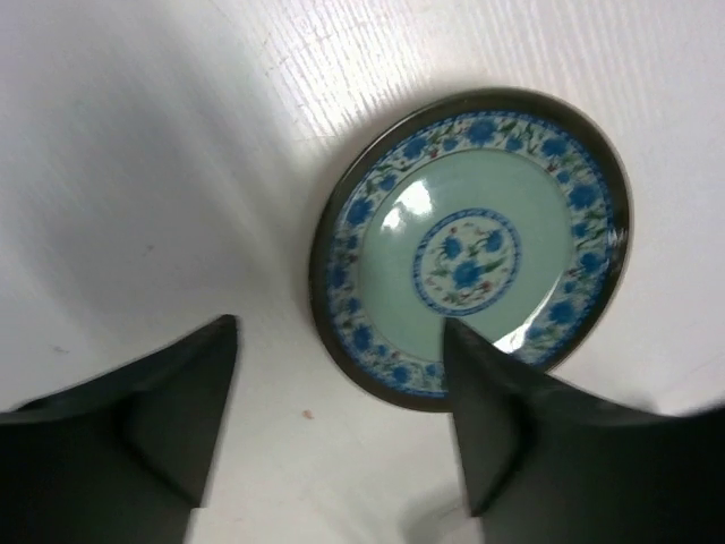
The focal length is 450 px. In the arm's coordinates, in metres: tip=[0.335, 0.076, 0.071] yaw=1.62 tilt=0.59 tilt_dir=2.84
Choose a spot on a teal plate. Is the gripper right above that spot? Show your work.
Teal plate: at (482, 214)
Where the gripper would land: (319, 283)
Error right in the image ~ 0.074 m
Error up in the image ~ 0.025 m
Image right, in the arm's axes = (cos(yaw), sin(yaw)) = (cos(1.62), sin(1.62)) = (-0.049, 0.999)
Image up, in the arm's axes = (-sin(yaw), cos(yaw)) = (-0.999, -0.049)
Move = error right * image right + error up * image up = 0.074 * (-0.049, 0.999) + 0.025 * (-0.999, -0.049) = (-0.029, 0.073) m
Goal = tip + move = (0.335, 0.076) + (-0.029, 0.073) = (0.306, 0.149) m
Length of the move = sqrt((-0.029)**2 + 0.073**2) = 0.079 m
Lined up (within 0.02 m)? 0.079 >= 0.02, so no
